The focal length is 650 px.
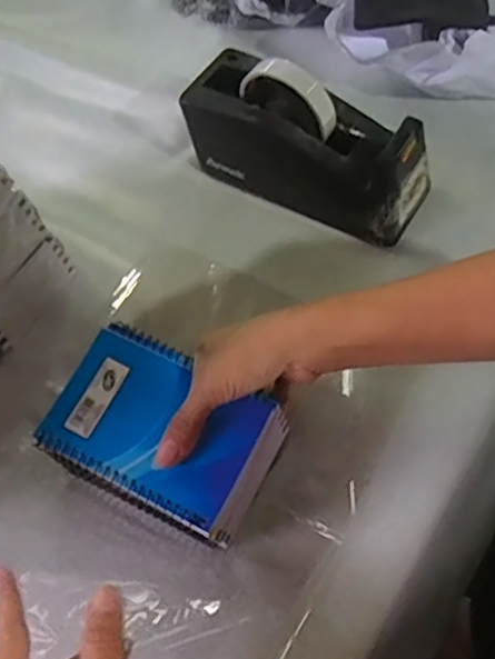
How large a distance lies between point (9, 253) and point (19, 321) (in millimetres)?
61

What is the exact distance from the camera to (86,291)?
56.9 centimetres

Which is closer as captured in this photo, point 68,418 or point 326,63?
point 68,418

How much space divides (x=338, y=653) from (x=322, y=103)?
37.8cm

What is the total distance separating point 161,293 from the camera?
0.55m

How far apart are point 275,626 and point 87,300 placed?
296mm

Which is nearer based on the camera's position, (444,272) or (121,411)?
(444,272)

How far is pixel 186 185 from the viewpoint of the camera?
0.60 meters

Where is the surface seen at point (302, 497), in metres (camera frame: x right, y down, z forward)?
(0.038, 0.112, 0.452)

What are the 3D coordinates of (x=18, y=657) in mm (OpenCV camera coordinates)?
(-106, 154, 339)

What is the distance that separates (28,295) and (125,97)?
24.8 centimetres

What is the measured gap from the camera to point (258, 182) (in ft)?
1.84

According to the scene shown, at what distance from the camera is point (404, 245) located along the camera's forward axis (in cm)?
53.1

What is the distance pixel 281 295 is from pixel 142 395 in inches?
5.96

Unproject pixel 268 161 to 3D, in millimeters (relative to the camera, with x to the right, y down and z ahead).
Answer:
(18, -138, 526)

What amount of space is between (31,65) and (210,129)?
0.28 metres

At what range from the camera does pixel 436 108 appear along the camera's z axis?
58.8 centimetres

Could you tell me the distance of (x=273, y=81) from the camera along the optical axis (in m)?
0.49

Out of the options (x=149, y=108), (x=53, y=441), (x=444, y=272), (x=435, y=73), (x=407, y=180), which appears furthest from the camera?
(x=149, y=108)

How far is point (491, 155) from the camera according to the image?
0.57m

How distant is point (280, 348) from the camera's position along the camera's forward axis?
39.5 cm

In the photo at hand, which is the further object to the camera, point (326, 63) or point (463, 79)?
point (326, 63)

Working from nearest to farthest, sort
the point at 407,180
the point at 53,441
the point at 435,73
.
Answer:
the point at 53,441 < the point at 407,180 < the point at 435,73
